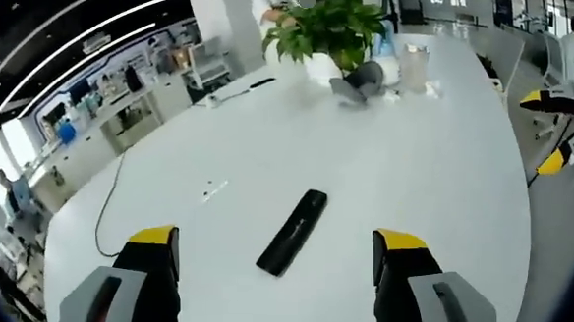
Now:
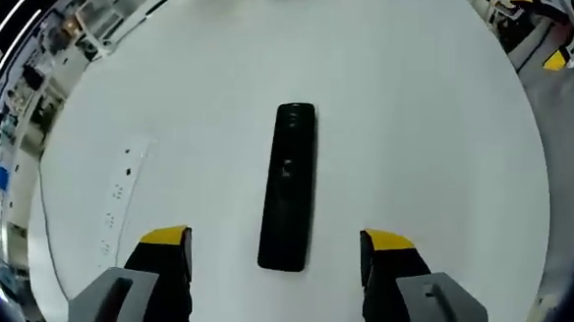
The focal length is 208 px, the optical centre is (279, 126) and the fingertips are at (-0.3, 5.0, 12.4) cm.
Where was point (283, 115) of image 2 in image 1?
[309, 196]
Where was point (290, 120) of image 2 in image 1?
[313, 200]
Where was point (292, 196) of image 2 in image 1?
[294, 238]
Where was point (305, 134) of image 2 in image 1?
[316, 209]
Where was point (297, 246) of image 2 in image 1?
[282, 263]
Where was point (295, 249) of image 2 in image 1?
[280, 264]
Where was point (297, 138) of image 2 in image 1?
[312, 210]
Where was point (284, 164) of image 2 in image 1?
[300, 221]
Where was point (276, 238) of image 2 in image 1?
[274, 255]
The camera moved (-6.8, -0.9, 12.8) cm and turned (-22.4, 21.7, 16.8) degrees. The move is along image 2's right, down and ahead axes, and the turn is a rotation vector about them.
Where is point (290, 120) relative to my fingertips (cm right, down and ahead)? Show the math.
Same point in image 1: (313, 200)
Lens distortion: small
Without the rotation = (313, 200) rotated by (22.4, -21.7, -16.8) degrees = (241, 115)
Shift in x = 241 - 290 = -49 px
Pixels from centre = 241 - 279 = -38 px
Depth = (focal length * move right - pixels from centre * move ahead) / shift = (208 * (-6.8) - (-38) * 12.8) / (-49) = (-1414.4 - (-486.4)) / (-49) = -928 / (-49) = 18.9 cm
Right of the camera = (x - centre x) * depth / focal length = (290 - 279) * 18.9 / 208 = 1.0 cm
Down from the camera = (y - centre y) * depth / focal length = (120 - 126) * 18.9 / 208 = -0.5 cm
From the fingertips = (right, down, depth) - fingertips = (1.0, -0.5, 18.9) - (-0.3, 5.0, 12.4) = (1.3, -5.5, 6.5) cm
Between the fingers? no
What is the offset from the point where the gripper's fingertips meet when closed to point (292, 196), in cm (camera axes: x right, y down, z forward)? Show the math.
Same point in image 1: (294, 238)
Lens distortion: too large to triangulate
Depth by eye: about 16.5 cm
Right of the camera: about 1.1 cm
Down from the camera: about 5.8 cm
From the fingertips = (right, down, depth) - fingertips = (1.1, 5.8, 16.5) - (-0.3, 5.0, 12.4) = (1.4, 0.8, 4.1) cm
Between the fingers? no
